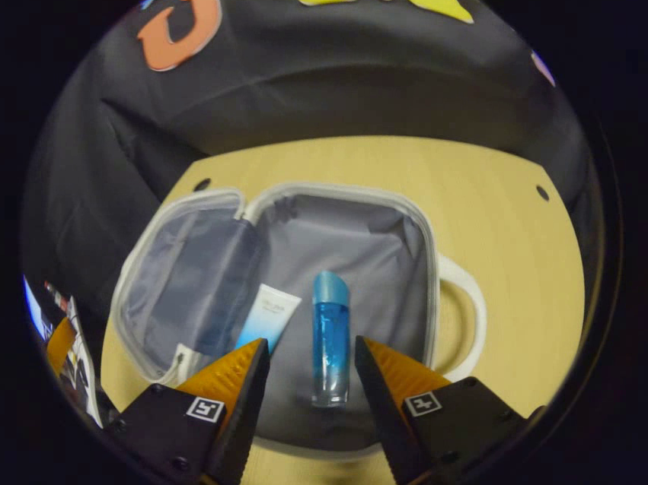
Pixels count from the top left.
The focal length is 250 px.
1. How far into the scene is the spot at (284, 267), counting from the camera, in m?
Maybe 0.285 m.
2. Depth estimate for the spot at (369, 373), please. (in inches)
4.3 in or so.
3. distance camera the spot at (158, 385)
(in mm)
63 mm.
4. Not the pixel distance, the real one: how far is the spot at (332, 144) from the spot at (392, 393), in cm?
Looks like 52.6 cm.
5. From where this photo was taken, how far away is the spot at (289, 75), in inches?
The spot at (289, 75) sits about 14.3 in away.
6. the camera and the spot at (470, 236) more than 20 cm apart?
Yes
